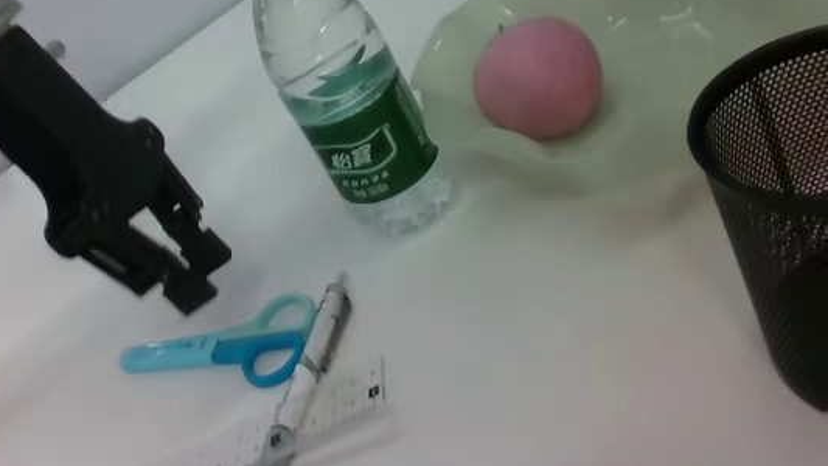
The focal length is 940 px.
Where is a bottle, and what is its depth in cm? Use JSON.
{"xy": [328, 62], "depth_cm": 44.7}
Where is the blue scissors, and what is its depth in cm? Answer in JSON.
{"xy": [240, 345], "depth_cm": 47.6}
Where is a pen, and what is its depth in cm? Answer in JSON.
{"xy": [336, 306], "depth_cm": 46.3}
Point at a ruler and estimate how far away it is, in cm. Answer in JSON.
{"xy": [350, 399], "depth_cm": 41.7}
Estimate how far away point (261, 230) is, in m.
0.567
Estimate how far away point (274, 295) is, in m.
0.509
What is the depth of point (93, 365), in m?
0.536
